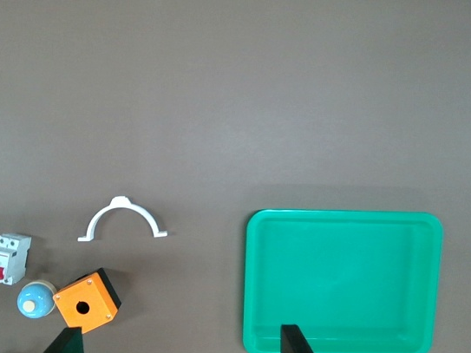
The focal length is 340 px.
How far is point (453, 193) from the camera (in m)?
0.578
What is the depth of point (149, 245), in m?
0.587
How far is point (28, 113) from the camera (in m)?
0.562
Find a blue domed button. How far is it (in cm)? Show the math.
Pixel: (35, 303)
Edges: (36, 281), (36, 317)
Span in the image = 317 - 281 = 36 px
Real span ≈ 6.1 cm
Distance from the camera = focal length · real span / span in the image = 340 · 6.1 / 36 = 57.6 cm
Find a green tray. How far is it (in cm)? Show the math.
Pixel: (351, 277)
Edges: (246, 283), (436, 287)
Span in the image = √((436 - 246)² + (287 - 283)²) = 190 px
Real span ≈ 32.5 cm
Distance from the camera = focal length · real span / span in the image = 340 · 32.5 / 190 = 58.2 cm
